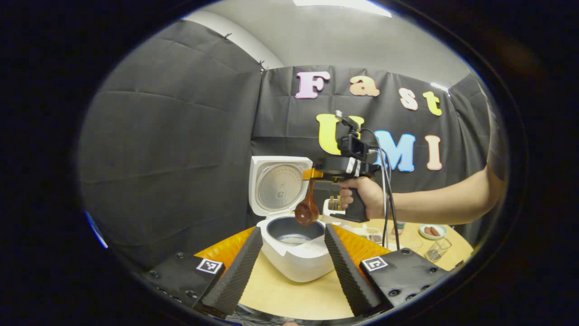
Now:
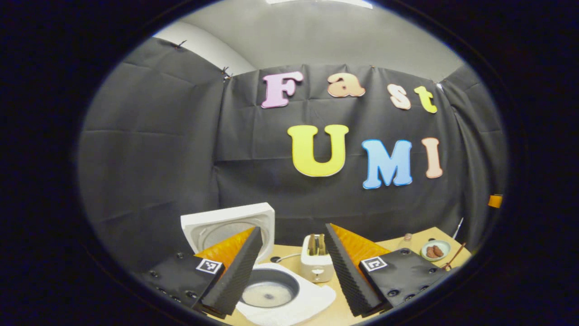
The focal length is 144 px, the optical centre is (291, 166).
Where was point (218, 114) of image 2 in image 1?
[257, 99]
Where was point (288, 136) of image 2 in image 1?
[316, 122]
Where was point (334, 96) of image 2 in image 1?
[355, 94]
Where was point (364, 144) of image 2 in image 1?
[376, 133]
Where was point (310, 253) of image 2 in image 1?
[330, 209]
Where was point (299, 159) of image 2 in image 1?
[323, 140]
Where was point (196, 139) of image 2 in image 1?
[239, 117]
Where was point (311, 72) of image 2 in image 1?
[336, 73]
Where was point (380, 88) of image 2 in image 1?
[393, 90]
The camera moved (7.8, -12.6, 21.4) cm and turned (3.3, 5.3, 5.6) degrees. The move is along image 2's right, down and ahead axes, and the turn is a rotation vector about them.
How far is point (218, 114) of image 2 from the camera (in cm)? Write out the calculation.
Same point in image 1: (257, 99)
Lens distortion: too large to triangulate
Depth by eye ≈ 92.6 cm
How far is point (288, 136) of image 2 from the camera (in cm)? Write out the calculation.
Same point in image 1: (316, 122)
Lens distortion: too large to triangulate
Depth by eye ≈ 84.8 cm
